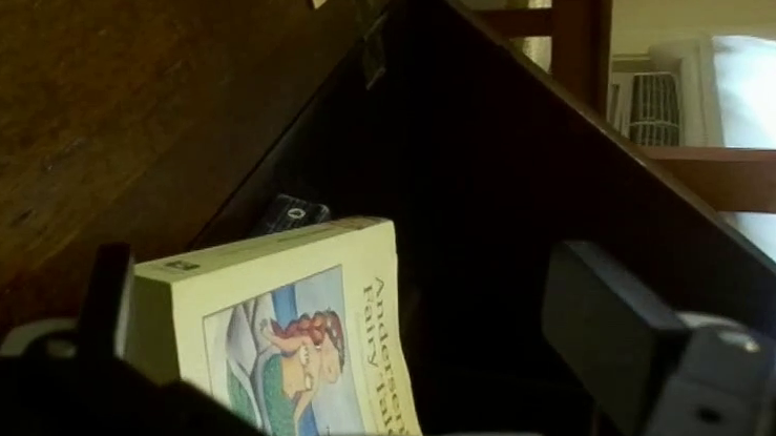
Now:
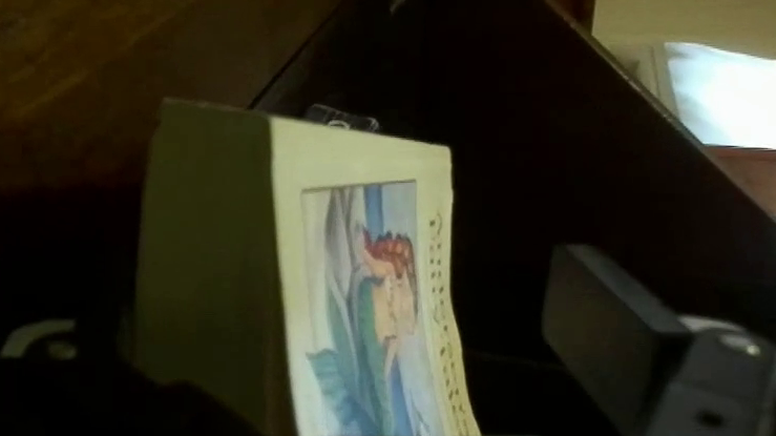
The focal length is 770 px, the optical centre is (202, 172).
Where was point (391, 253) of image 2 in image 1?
[307, 329]
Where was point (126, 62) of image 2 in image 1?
[112, 210]
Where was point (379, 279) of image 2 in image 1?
[291, 352]
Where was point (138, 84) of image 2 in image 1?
[122, 222]
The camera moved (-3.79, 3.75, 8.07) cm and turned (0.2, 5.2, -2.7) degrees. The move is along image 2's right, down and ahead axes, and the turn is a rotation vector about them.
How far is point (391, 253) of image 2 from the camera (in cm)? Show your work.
In image 1: (307, 329)
Lens distortion: small
With the camera's turn undone = (307, 329) rotated by (-0.2, -5.2, 2.7) degrees = (229, 334)
Shift in x = 229 − 391 = -162 px
Pixels from centre = 229 − 202 = 27 px
Depth = (focal length × move right − pixels from centre × move ahead) / shift = (770 × (-3.79) − 27 × 8.07) / (-162) = (-2918.3 − 217.89) / (-162) = -3136.19 / (-162) = 19.4 cm
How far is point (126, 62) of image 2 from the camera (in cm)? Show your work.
In image 1: (112, 210)
Lens distortion: small
With the camera's turn undone = (112, 210) rotated by (-0.2, -5.2, 2.7) degrees = (38, 207)
Shift in y = 207 − 62 = 145 px
Pixels from centre = 207 − 172 = 35 px
Depth = (focal length × move down − pixels from centre × move ahead) / shift = (770 × 3.75 − 35 × 8.07) / 145 = (2887.5 − 282.45) / 145 = 2605.05 / 145 = 18.0 cm
